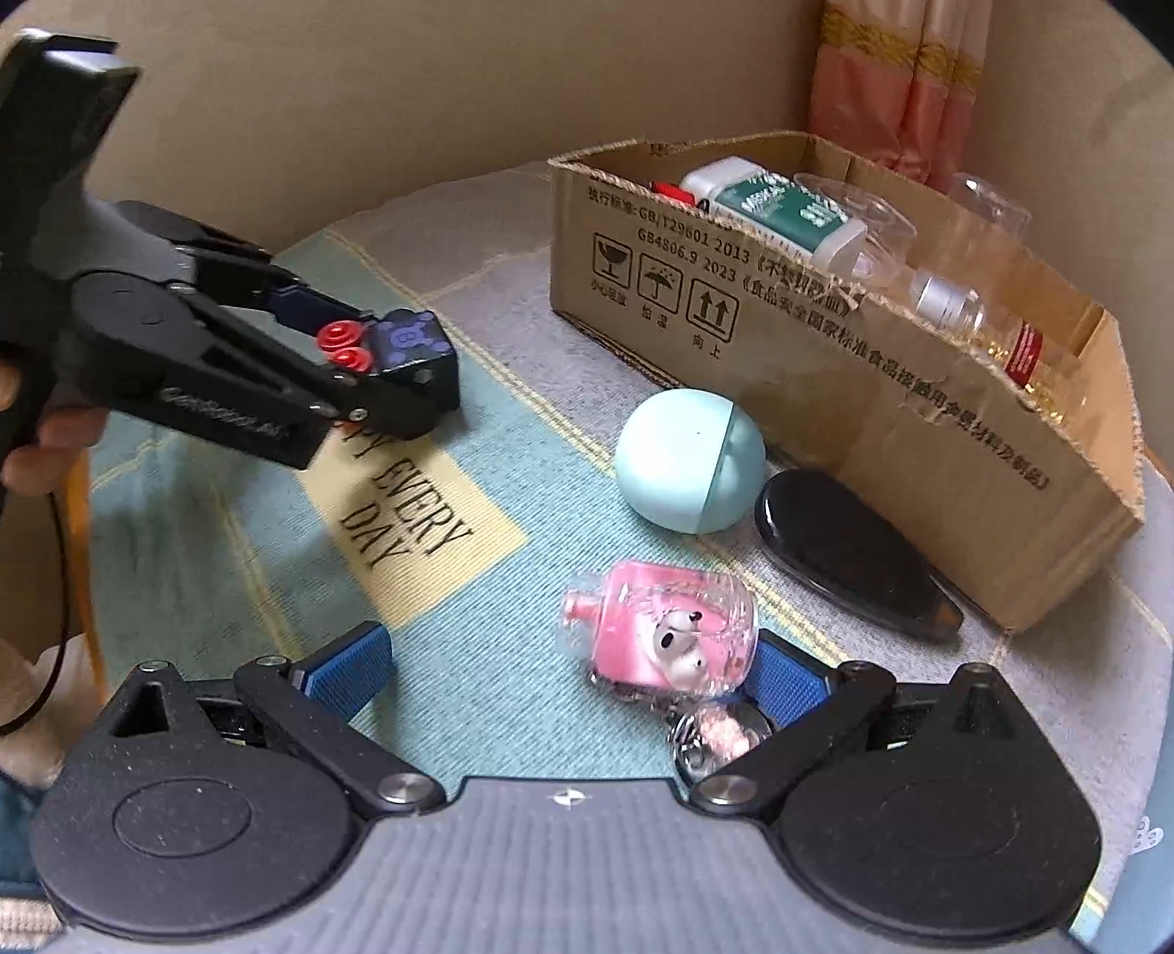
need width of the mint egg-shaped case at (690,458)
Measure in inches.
2.0 in
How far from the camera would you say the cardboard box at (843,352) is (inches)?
5.9 in
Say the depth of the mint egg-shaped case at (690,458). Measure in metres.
0.172 m
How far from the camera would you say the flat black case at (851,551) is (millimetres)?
164 mm
